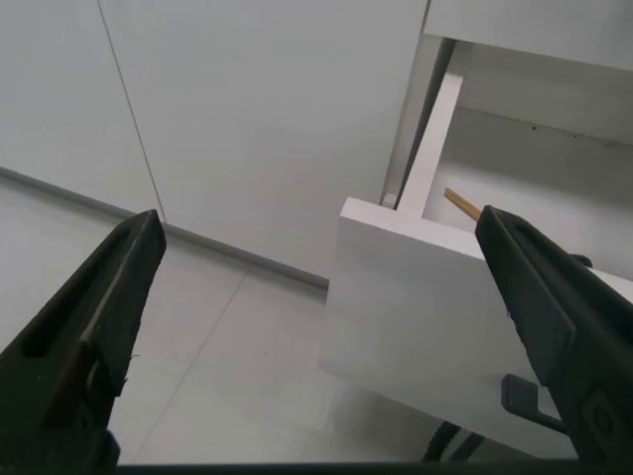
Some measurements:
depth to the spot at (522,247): 11.3 centimeters
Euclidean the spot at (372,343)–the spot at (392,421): 38.2 centimeters
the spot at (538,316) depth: 10.2 centimeters
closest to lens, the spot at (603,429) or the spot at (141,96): the spot at (603,429)
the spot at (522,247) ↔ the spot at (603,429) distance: 4.5 centimeters
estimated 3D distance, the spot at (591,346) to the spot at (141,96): 59.2 centimeters
